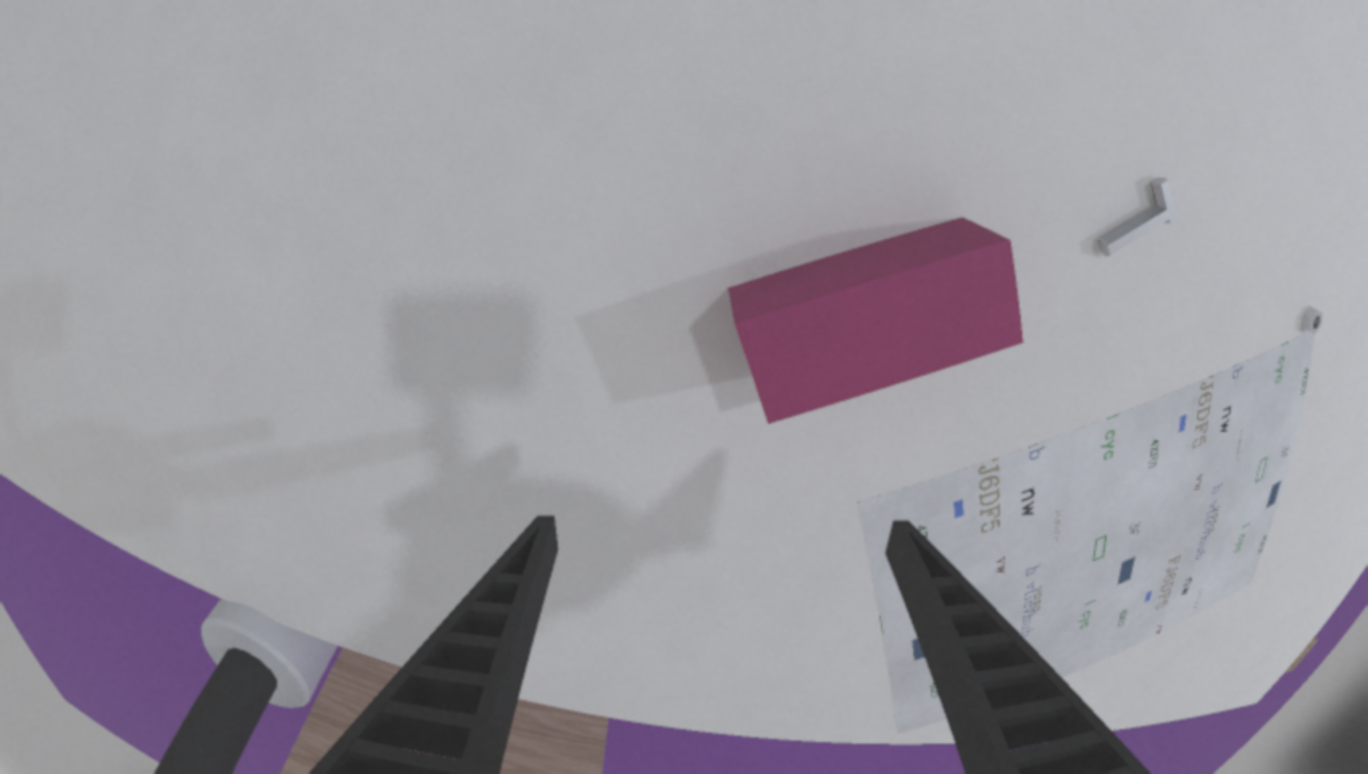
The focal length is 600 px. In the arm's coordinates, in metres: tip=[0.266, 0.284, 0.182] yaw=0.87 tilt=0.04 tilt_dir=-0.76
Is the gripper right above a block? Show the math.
Block: at (876, 316)
Where the gripper would land: (712, 357)
Error right in the image ≈ 0.047 m
Error up in the image ≈ 0.031 m
Image right, in the arm's axes = (cos(yaw), sin(yaw)) = (cos(0.87), sin(0.87)) = (0.645, 0.764)
Image up, in the arm's axes = (-sin(yaw), cos(yaw)) = (-0.764, 0.645)
Move = error right × image right + error up × image up = 0.047 × (0.645, 0.764) + 0.031 × (-0.764, 0.645) = (0.007, 0.056) m
Target = tip + move = (0.266, 0.284) + (0.007, 0.056) = (0.273, 0.340) m
Distance to move = √(0.007² + 0.056²) = 0.056 m
Lined up (within 0.02 m)? 0.056 ≥ 0.02, so no
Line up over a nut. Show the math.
Nut: at (1312, 320)
Where the gripper would land: (712, 357)
Error right in the image ≈ 0.327 m
Error up in the image ≈ 0.040 m
Image right, in the arm's axes = (cos(yaw), sin(yaw)) = (cos(0.87), sin(0.87)) = (0.645, 0.764)
Image up, in the arm's axes = (-sin(yaw), cos(yaw)) = (-0.764, 0.645)
Move = error right × image right + error up × image up = 0.327 × (0.645, 0.764) + 0.040 × (-0.764, 0.645) = (0.180, 0.276) m
Target = tip + move = (0.266, 0.284) + (0.180, 0.276) = (0.446, 0.560) m
Distance to move = √(0.180² + 0.276²) = 0.330 m
Already lined up (within 0.02 m)? 0.330 ≥ 0.02, so no
